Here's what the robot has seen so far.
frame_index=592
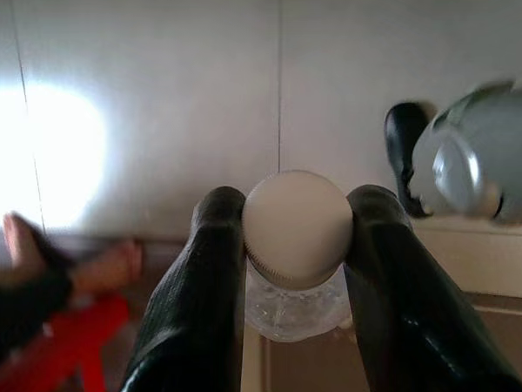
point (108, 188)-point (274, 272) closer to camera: Point (274, 272)
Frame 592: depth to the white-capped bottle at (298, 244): 3.3 inches
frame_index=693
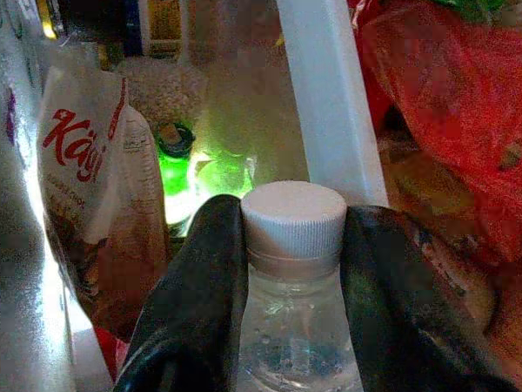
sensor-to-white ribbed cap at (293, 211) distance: 3.5 inches
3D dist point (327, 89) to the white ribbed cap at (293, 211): 1.8 inches
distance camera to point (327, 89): 4.4 inches
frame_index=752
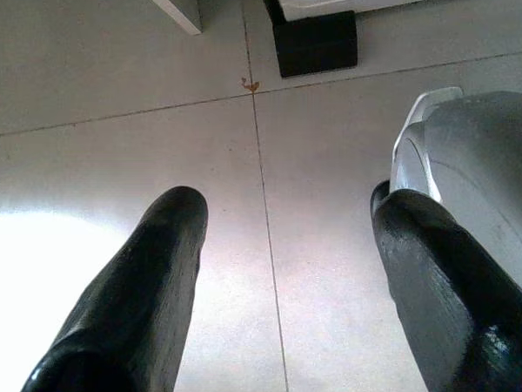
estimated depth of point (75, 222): 25.9 inches
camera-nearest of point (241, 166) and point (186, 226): Point (186, 226)
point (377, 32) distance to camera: 21.7 inches
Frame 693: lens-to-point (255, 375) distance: 4.2 inches
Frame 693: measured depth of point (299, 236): 3.3 inches
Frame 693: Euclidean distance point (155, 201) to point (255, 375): 8.3 inches
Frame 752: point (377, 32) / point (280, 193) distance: 11.8 inches
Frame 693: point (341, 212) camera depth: 3.4 inches
